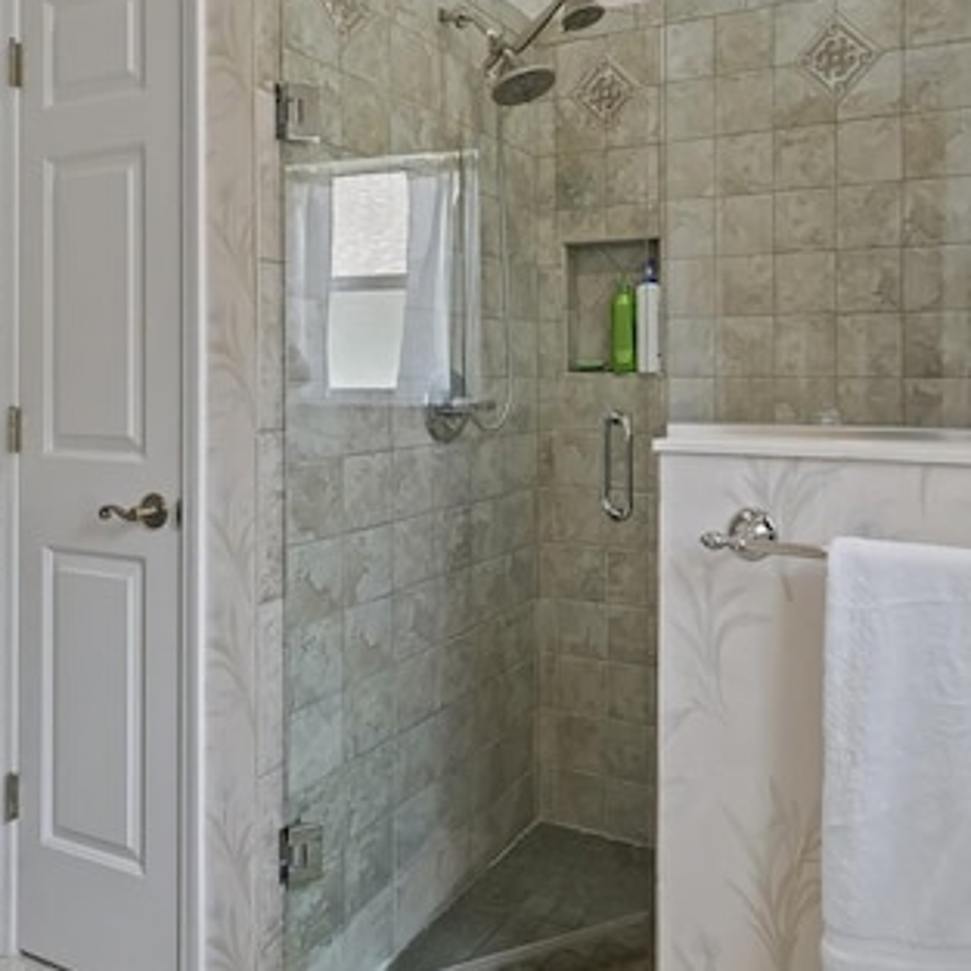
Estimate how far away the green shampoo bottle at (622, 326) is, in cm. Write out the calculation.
Opposite edges: (623, 280), (623, 373)
Real size ≈ 23.3 cm
Size in pixels = 373 - 280 = 93 px
Focal length ≈ 890 px
Distance = focal length × real size / size in pixels = 890 × 23.3 / 93 = 223.0 cm
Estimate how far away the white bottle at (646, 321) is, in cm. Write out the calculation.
Opposite edges: (649, 254), (648, 375)
Real size ≈ 30.1 cm
Size in pixels = √((649 - 648)² + (375 - 254)²) = 121 px
Distance = focal length × real size / size in pixels = 890 × 30.1 / 121 = 221.4 cm
